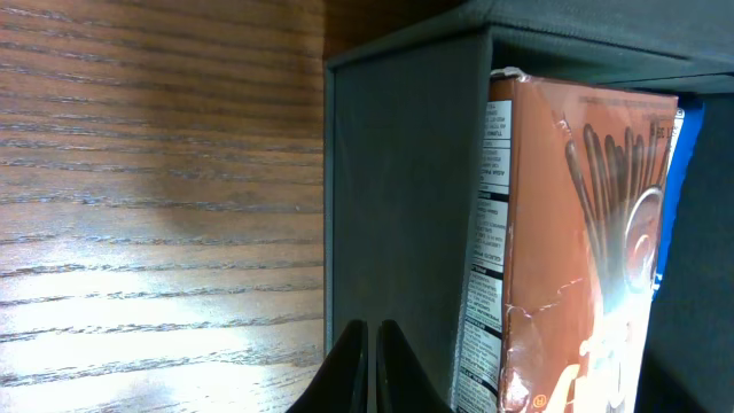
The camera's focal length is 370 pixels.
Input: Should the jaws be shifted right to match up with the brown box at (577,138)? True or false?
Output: True
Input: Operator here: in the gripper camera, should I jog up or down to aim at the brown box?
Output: Up
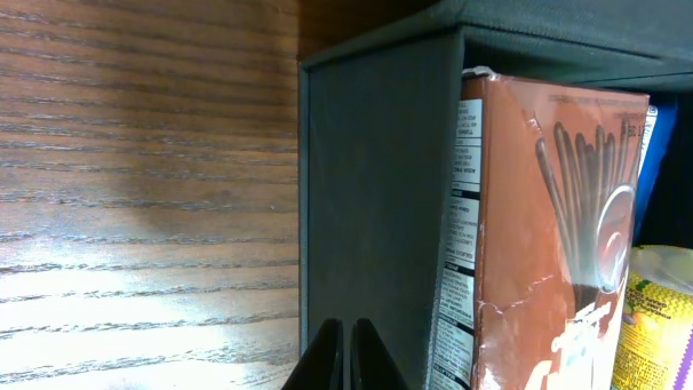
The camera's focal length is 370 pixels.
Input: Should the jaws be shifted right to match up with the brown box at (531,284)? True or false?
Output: True
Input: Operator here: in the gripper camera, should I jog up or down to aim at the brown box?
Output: Up
